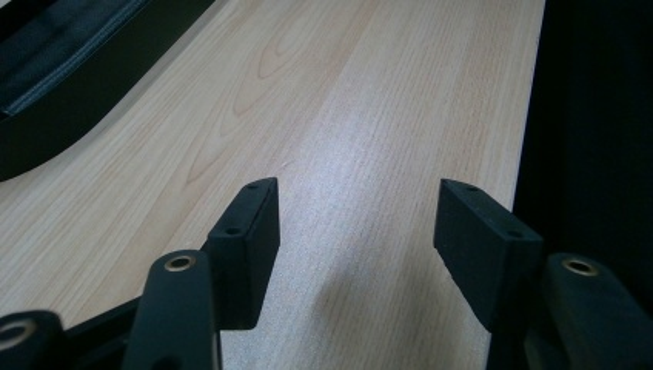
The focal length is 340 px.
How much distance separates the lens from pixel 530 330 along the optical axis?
0.067m

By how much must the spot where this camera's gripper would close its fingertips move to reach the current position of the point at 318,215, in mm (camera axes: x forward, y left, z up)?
(25, 13, -5)

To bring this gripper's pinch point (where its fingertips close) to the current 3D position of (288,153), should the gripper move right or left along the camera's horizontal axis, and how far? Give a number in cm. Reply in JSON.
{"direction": "left", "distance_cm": 2.8}

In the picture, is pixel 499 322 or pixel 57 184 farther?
pixel 57 184

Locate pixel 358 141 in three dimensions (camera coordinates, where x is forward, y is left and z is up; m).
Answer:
(0.155, -0.014, 0.020)

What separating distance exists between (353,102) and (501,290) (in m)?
0.120

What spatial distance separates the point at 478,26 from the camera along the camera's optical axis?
179 millimetres

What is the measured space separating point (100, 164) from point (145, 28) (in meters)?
0.098

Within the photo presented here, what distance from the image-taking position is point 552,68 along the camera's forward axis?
160 mm

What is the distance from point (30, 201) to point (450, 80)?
0.763 ft

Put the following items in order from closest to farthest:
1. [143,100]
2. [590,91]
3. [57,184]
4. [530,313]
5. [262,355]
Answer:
[530,313]
[262,355]
[590,91]
[57,184]
[143,100]

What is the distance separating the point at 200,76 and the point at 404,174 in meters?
0.149

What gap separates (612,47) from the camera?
0.157m

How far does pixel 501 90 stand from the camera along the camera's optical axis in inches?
6.00

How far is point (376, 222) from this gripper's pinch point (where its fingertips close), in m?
0.021

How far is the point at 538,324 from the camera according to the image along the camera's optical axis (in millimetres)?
66

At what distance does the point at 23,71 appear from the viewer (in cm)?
21.9

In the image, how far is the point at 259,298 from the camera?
3.15 inches

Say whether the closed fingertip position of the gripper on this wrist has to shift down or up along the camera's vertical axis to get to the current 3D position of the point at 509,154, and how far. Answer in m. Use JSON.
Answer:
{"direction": "up", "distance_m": 0.020}

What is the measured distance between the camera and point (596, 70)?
0.153 metres

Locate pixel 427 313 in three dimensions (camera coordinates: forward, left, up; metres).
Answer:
(0.109, -0.033, -0.042)

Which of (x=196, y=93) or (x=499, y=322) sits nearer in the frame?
(x=499, y=322)

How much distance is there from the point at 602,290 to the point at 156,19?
0.882 ft

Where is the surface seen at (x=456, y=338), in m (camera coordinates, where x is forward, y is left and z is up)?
(0.104, -0.040, -0.048)

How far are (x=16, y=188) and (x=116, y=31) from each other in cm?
11.0

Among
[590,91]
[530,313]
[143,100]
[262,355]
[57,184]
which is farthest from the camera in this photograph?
[143,100]
